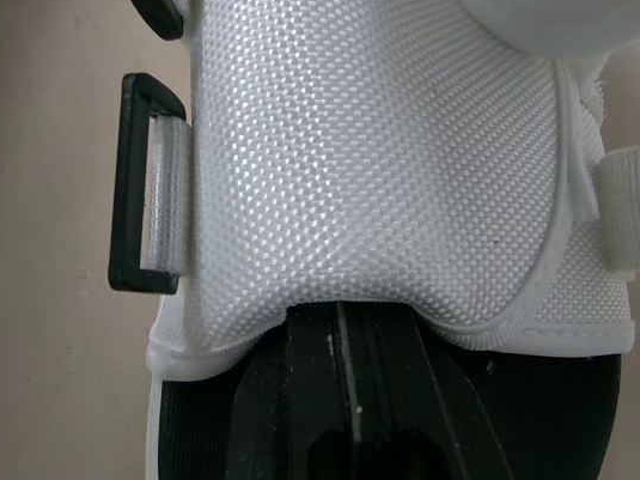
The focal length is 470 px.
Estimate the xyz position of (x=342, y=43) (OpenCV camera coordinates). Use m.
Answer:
(0.003, -0.031, 0.074)

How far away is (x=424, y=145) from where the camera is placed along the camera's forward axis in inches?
2.88

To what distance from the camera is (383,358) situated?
6.0cm

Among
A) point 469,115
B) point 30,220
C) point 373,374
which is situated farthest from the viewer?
point 30,220

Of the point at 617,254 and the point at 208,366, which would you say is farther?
the point at 617,254

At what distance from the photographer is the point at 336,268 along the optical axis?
0.064 metres

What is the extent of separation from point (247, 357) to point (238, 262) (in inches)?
0.70

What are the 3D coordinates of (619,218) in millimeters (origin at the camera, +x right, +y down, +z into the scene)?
(58, -4, 92)

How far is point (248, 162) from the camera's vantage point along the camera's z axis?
0.070 metres

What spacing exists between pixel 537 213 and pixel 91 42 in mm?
135

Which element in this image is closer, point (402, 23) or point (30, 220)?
point (402, 23)

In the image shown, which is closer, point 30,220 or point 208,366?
point 208,366

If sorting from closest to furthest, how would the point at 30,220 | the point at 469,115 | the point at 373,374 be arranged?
the point at 373,374 < the point at 469,115 < the point at 30,220

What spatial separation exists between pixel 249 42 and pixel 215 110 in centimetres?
1.2

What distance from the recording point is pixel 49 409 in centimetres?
9.9

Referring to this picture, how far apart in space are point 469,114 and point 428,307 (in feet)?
0.114

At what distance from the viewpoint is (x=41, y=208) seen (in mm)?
117

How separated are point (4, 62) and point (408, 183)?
132 millimetres

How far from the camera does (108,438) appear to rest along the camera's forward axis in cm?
9.8

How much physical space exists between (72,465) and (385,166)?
0.293ft

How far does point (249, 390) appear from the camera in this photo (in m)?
0.061

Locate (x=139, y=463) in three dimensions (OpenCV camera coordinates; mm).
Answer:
(-39, 48, 96)

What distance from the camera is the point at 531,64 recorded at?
3.49 inches
